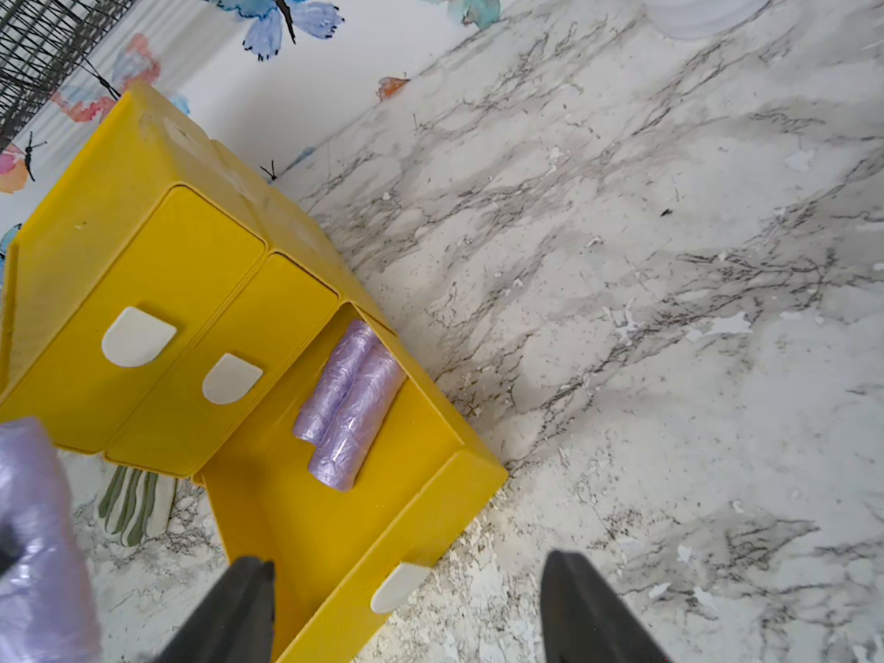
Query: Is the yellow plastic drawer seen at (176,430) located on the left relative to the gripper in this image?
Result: yes
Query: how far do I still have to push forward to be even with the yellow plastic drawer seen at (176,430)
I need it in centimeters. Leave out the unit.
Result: 23.6
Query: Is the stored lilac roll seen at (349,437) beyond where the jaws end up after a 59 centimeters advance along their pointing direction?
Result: no
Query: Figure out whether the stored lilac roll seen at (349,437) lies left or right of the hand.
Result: left
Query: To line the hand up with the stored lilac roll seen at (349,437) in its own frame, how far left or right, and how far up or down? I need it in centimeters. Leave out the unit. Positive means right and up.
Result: (-3.4, -18.2)
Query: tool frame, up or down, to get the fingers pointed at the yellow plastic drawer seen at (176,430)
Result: down
